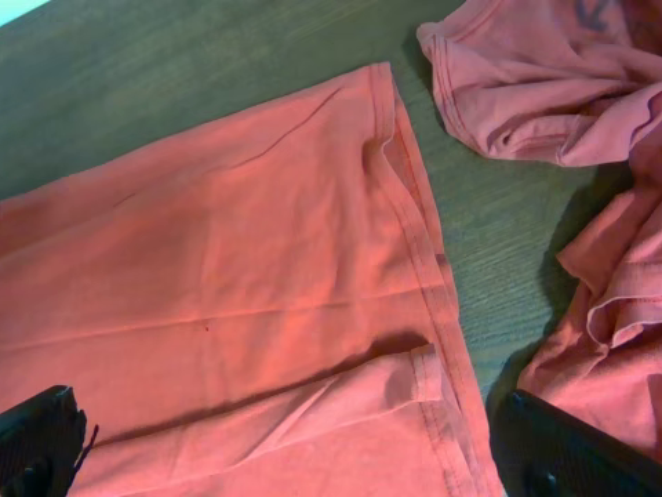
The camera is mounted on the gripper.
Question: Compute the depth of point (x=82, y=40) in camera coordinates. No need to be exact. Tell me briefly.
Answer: Around 358 mm.

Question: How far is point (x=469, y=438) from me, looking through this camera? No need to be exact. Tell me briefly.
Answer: Somewhere near 279 mm.

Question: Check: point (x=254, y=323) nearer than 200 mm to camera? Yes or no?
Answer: No

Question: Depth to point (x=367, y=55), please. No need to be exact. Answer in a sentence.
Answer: The camera is 335 mm from point (x=367, y=55).

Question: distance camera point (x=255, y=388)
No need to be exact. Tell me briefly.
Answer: Looks like 292 mm.

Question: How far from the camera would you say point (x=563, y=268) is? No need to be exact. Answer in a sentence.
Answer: The depth is 296 mm.

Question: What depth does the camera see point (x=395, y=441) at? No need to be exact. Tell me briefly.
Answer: About 280 mm.

